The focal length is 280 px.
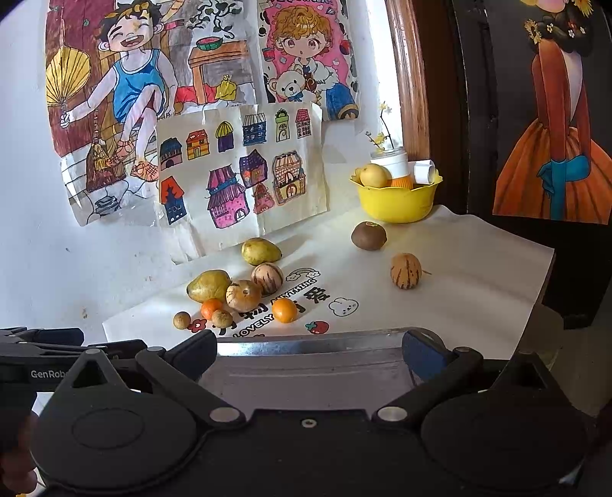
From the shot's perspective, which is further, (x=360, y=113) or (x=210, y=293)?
(x=360, y=113)

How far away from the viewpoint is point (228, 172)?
0.489 meters

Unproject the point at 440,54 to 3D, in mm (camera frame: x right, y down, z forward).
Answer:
(346, -553, 542)

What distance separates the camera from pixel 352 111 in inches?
24.20

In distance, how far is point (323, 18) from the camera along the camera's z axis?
46.8cm

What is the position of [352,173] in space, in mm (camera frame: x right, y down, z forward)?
(107, -224, 680)

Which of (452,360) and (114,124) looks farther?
(114,124)

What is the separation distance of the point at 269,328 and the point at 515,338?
1.089 ft

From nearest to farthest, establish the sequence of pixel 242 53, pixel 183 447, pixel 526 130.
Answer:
1. pixel 183 447
2. pixel 242 53
3. pixel 526 130

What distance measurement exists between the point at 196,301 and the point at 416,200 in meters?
0.460

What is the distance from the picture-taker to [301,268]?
51.0cm

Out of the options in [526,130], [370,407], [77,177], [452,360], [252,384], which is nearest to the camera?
[452,360]

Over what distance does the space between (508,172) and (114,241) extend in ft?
3.429

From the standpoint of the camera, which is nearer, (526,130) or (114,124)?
(114,124)

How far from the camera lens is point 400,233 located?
57.5 centimetres

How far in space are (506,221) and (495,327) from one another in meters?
0.689

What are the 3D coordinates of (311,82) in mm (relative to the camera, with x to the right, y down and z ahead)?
(6, -390, 525)

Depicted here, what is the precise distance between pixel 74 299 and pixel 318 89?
644 millimetres

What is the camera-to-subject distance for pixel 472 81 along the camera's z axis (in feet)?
1.994

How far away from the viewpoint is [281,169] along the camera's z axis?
1.824ft

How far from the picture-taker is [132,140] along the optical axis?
1.195 feet

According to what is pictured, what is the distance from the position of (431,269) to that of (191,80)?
0.521 meters

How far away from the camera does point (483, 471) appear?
3.4 cm
